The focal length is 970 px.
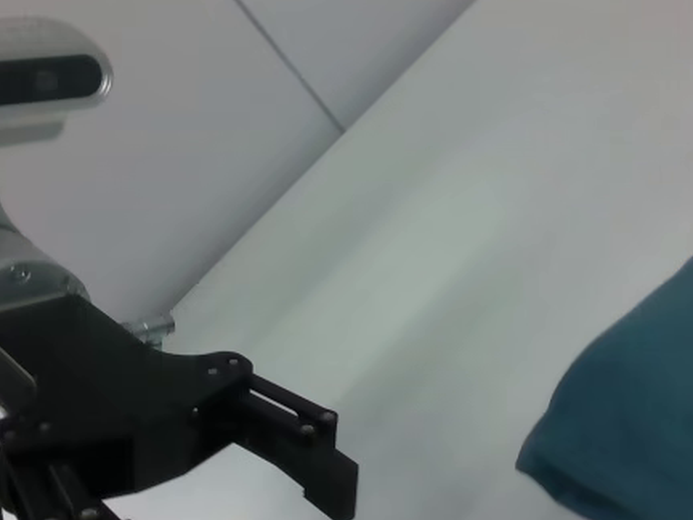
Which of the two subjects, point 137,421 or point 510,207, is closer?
point 137,421

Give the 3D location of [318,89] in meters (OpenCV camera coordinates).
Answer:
(-0.025, -0.148, 0.854)

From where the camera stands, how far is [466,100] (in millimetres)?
716

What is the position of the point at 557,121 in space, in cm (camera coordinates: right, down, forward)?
(12.7, -8.3, 59.8)

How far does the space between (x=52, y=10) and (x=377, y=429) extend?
450 millimetres

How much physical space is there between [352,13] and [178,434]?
24.35 inches

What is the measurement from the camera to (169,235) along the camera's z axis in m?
0.84

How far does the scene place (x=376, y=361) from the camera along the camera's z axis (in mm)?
537

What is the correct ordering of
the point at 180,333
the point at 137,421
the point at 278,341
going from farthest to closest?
1. the point at 180,333
2. the point at 278,341
3. the point at 137,421

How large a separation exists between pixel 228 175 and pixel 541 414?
486 mm

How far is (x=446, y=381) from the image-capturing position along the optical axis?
479 mm

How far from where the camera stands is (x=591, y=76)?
61.1 centimetres

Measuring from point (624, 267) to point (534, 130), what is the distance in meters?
0.18

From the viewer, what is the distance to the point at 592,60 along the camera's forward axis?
624 mm

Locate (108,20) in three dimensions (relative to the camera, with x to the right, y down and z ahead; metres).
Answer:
(-0.187, -0.188, 0.771)

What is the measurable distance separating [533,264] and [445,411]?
0.09 meters

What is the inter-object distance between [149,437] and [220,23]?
0.58m

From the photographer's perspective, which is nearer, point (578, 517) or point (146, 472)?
point (146, 472)

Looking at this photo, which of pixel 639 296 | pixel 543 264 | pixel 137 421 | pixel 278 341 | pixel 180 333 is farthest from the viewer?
pixel 180 333

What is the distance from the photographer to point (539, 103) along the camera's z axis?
24.81 inches

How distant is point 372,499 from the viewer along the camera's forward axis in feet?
1.48

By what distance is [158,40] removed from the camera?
791mm

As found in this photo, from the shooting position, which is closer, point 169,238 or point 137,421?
point 137,421
